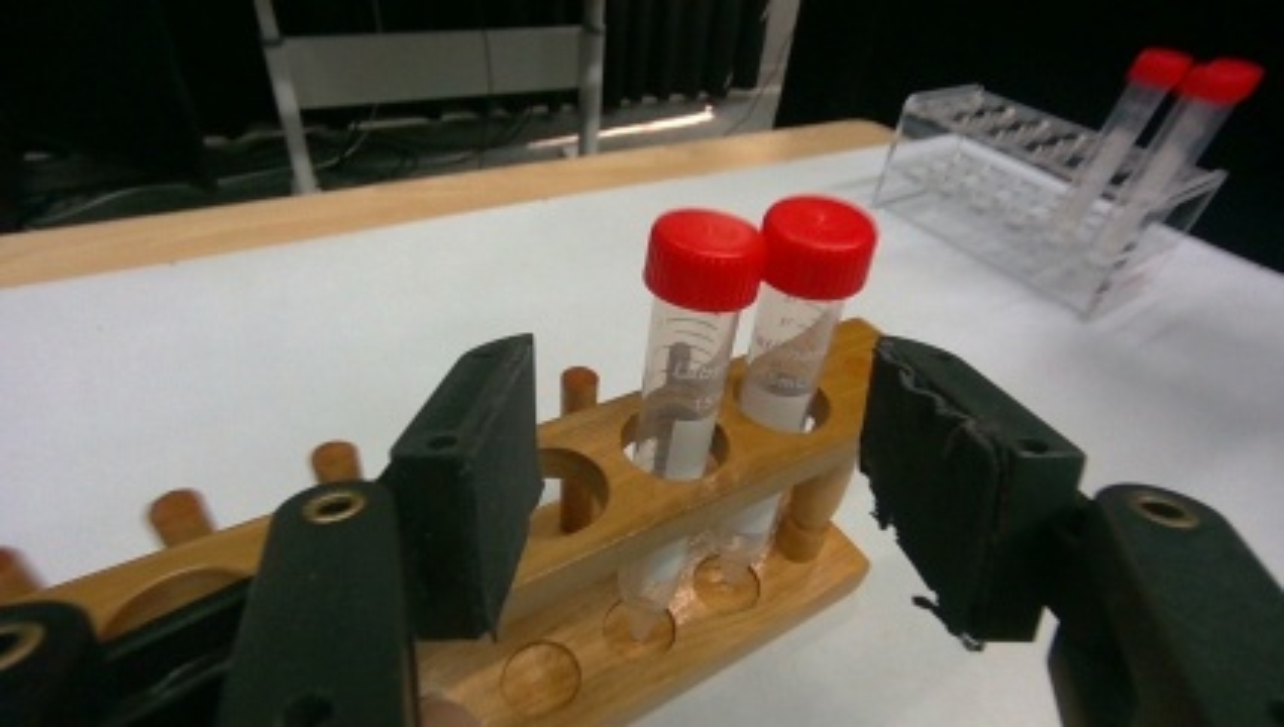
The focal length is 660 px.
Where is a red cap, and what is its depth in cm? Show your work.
Pixel: (701, 274)
Endpoints: (648, 249), (761, 271)
Apparent span = √((761 − 648)² + (271 − 249)²) = 115 px
Real span ≈ 2.0 cm
Depth = focal length × real span / apparent span = 660 × 2.0 / 115 = 11.5 cm
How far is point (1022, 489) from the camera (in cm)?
6.9
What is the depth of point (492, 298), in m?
0.32
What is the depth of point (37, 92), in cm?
143.2
